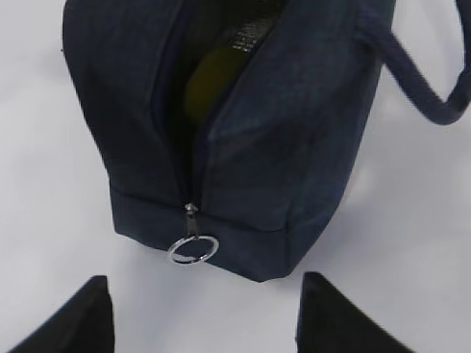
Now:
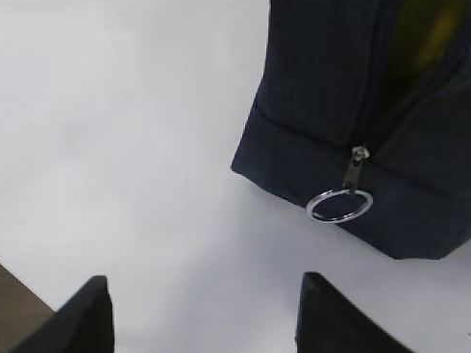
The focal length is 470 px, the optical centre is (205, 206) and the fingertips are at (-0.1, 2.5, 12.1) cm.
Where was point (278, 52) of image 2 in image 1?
[105, 147]
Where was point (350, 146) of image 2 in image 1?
[182, 205]
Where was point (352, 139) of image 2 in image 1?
[181, 200]
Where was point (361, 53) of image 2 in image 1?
[157, 142]
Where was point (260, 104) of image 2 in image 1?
[112, 183]
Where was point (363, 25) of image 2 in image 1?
[148, 124]
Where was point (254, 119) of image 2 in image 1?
[113, 194]
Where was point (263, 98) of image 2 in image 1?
[112, 179]
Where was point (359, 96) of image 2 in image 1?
[170, 170]
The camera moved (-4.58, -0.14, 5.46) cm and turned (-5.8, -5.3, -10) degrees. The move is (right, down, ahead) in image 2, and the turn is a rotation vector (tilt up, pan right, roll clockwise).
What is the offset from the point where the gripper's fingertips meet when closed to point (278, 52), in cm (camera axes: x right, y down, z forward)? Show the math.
Match in image 1: (105, 147)
Lens distortion: small
Corrected for the turn = (105, 147) rotated by (5.8, 5.3, 10) degrees = (164, 86)
Parallax in x = 164 - 278 = -114 px
Pixels from centre = 164 - 205 = -41 px
Depth = (focal length * move right - pixels from centre * move ahead) / parallax = (470 * (-4.58) - (-41) * 5.46) / (-114) = (-2152.6 - (-223.86)) / (-114) = -1928.74 / (-114) = 16.9 cm
Right of the camera = (x - centre x) * depth / focal length = (278 - 205) * 16.9 / 470 = 2.6 cm
Down from the camera = (y - centre y) * depth / focal length = (52 - 206) * 16.9 / 470 = -5.5 cm
From the fingertips = (right, down, depth) - fingertips = (2.6, -5.5, 16.9) - (-0.1, 2.5, 12.1) = (2.7, -8.0, 4.8) cm
Between the fingers? no
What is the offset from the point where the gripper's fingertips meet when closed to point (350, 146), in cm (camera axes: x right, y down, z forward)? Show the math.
Match in image 1: (182, 205)
Lens distortion: small
Corrected for the turn = (182, 205) rotated by (5.8, 5.3, 10) degrees = (230, 157)
Parallax in x = 230 - 350 = -120 px
Pixels from centre = 230 - 205 = 25 px
Depth = (focal length * move right - pixels from centre * move ahead) / parallax = (470 * (-4.58) - 25 * 5.46) / (-120) = (-2152.6 - 136.5) / (-120) = -2289.1 / (-120) = 19.1 cm
Right of the camera = (x - centre x) * depth / focal length = (350 - 205) * 19.1 / 470 = 5.9 cm
Down from the camera = (y - centre y) * depth / focal length = (146 - 206) * 19.1 / 470 = -2.4 cm
From the fingertips = (right, down, depth) - fingertips = (5.9, -2.4, 19.1) - (-0.1, 2.5, 12.1) = (6.0, -4.9, 7.0) cm
Between the fingers? no
